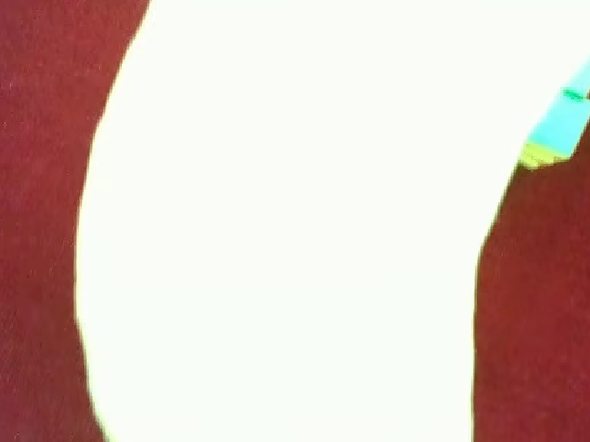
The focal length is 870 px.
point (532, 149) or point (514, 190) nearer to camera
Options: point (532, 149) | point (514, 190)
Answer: point (532, 149)
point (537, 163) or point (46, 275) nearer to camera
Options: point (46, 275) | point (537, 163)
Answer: point (537, 163)
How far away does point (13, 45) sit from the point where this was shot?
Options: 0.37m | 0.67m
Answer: 0.37m
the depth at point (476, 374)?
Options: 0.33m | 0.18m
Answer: 0.33m
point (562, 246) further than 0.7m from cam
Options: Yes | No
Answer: No
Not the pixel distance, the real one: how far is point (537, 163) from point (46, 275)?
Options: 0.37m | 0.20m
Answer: 0.20m
